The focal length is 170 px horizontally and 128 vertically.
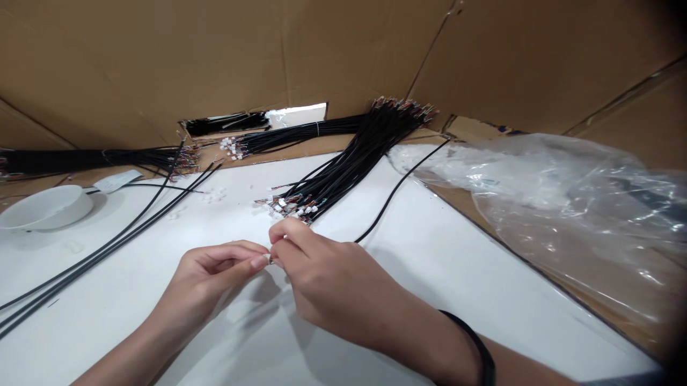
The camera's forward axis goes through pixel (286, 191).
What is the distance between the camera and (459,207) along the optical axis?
26.6cm

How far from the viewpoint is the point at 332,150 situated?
41.7cm

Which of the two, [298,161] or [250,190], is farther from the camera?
[298,161]

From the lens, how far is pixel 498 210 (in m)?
0.223

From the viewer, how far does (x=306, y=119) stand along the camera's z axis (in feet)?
2.004

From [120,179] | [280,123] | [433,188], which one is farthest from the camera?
[280,123]

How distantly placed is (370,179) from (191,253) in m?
0.329

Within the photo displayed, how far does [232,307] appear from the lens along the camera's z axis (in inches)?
7.64

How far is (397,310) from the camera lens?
0.107m

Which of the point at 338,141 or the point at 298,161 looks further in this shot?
the point at 338,141

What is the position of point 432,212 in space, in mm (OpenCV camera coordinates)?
(228, 43, 265)

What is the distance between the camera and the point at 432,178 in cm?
30.3

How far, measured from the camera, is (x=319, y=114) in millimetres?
639

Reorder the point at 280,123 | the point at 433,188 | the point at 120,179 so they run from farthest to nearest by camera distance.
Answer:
the point at 280,123, the point at 120,179, the point at 433,188

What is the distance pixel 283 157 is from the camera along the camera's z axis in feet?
1.353

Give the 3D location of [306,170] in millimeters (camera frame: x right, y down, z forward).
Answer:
(44, -65, 375)

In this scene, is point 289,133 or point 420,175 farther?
point 289,133

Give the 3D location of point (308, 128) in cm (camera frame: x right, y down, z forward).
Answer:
(5.9, -22.1, 44.4)

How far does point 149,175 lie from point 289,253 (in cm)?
44.3

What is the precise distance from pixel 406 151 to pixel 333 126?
0.646 feet

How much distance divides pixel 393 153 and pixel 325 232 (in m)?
0.285

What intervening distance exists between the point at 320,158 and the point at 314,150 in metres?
0.040

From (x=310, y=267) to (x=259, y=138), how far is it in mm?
413
